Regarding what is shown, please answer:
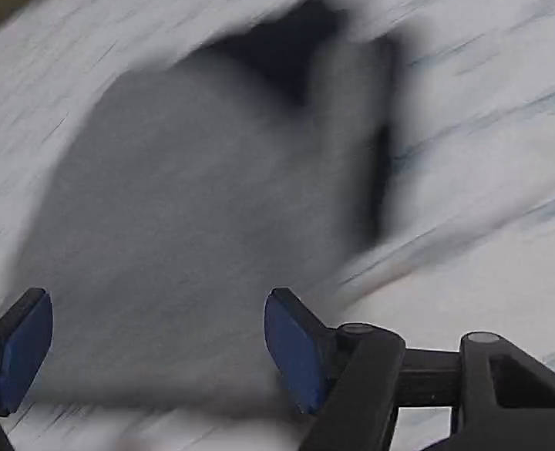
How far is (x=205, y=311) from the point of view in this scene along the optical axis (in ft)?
0.761

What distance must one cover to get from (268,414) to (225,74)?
23.7cm

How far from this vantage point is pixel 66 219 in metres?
0.318

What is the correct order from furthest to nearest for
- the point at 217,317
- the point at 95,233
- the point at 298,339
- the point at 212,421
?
the point at 95,233, the point at 217,317, the point at 212,421, the point at 298,339

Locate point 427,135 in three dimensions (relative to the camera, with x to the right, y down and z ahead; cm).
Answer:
(7.4, -4.2, 27.3)

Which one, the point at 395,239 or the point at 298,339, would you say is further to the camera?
the point at 395,239

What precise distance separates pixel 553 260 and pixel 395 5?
0.226 m

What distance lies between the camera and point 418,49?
1.047ft

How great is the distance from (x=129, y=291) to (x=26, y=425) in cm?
8.1

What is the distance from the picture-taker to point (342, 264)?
232 mm

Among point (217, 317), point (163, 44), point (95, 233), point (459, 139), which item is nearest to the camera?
point (217, 317)

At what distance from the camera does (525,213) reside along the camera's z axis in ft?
0.726

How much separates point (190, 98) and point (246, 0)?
6.69 inches

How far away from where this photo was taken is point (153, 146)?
33.2 centimetres

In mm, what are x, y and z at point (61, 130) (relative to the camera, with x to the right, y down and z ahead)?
(-193, -84, 485)

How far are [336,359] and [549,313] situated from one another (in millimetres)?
130

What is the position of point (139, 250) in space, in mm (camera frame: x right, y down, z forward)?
(-66, 13, 273)

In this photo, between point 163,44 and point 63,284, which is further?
point 163,44

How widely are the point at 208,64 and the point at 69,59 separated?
0.294 meters

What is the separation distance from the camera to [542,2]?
287 mm

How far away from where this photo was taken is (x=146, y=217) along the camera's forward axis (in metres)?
0.288

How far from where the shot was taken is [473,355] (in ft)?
0.292

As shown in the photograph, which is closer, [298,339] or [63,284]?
[298,339]
